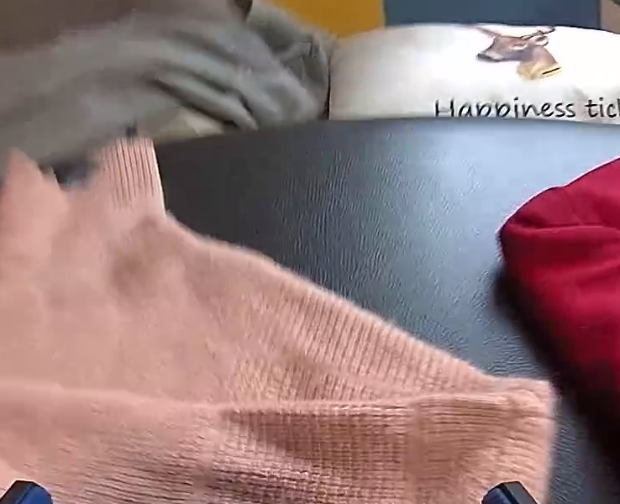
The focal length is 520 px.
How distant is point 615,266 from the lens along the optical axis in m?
0.201

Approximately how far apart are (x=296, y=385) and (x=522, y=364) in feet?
0.305

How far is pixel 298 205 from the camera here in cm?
29.2

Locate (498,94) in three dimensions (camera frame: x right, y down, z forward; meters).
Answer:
(0.211, -0.181, 0.537)

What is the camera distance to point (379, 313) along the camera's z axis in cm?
22.8

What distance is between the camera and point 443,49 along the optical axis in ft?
1.948

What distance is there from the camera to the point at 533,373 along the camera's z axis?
19.3 cm

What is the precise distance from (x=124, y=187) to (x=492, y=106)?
0.409 metres

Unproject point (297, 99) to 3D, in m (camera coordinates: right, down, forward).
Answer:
(-0.014, -0.205, 0.673)

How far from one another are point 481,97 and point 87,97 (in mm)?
482

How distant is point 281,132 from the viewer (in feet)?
1.158

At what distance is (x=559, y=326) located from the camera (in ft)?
0.635

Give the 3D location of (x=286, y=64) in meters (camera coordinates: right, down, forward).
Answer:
(-0.029, -0.270, 0.708)

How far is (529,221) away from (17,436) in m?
0.248

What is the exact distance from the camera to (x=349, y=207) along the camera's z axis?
283 millimetres

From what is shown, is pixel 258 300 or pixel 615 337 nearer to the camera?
pixel 615 337

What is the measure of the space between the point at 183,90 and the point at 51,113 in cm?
18.5

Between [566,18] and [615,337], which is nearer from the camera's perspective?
[615,337]

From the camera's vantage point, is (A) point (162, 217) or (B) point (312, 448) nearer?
(B) point (312, 448)

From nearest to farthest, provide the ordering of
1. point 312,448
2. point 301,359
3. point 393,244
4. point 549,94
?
point 312,448 < point 301,359 < point 393,244 < point 549,94

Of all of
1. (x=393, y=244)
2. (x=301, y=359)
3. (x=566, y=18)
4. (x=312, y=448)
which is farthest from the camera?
(x=566, y=18)

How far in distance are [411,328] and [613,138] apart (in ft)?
0.713

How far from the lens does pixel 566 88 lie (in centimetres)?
52.5
